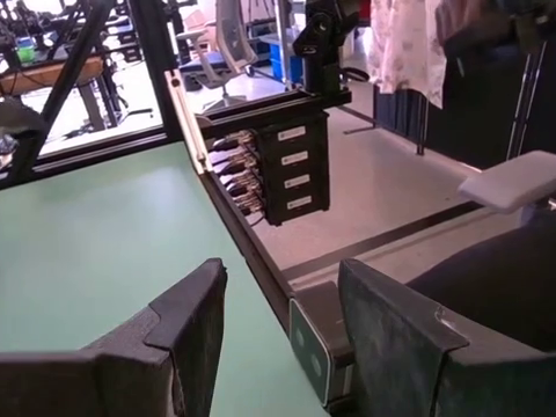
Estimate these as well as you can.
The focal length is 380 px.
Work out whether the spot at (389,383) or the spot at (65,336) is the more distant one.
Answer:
the spot at (65,336)
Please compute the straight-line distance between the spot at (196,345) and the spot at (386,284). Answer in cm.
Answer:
approximately 4.5 cm
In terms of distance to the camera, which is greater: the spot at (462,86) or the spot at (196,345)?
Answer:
the spot at (462,86)
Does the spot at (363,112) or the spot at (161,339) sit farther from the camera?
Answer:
the spot at (363,112)
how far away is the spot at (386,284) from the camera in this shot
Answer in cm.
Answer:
approximately 8.8 cm
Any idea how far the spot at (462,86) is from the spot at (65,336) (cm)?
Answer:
approximately 202.2 cm
